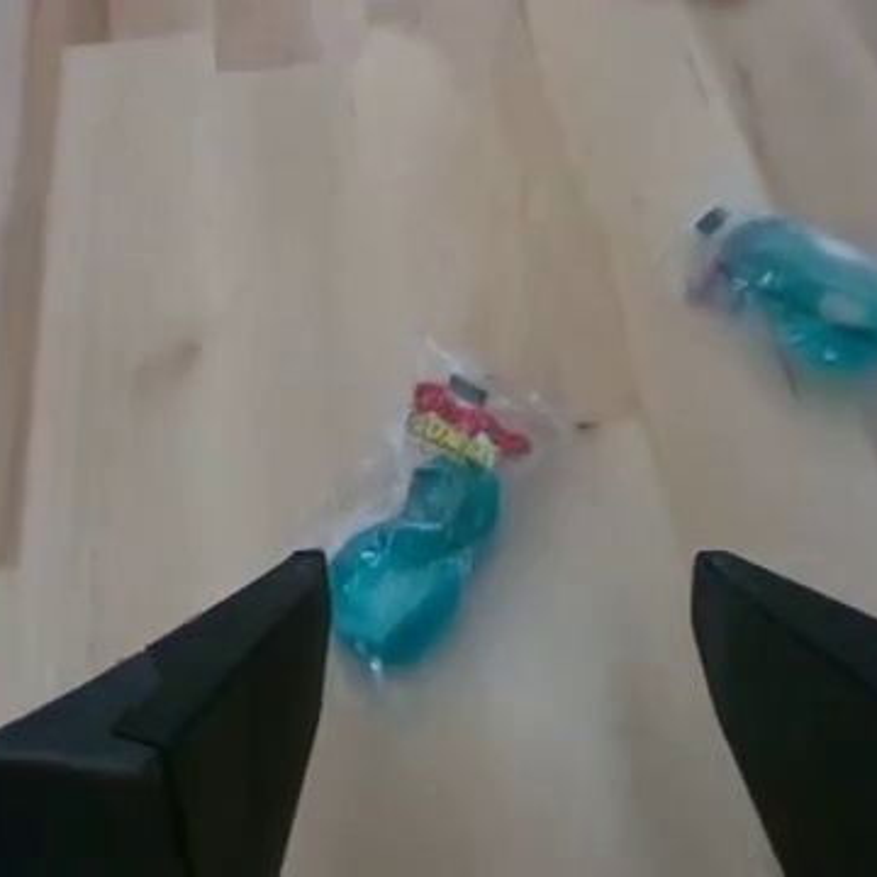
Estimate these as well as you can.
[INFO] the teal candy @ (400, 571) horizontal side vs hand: Left
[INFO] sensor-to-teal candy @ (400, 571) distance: 14.4 cm
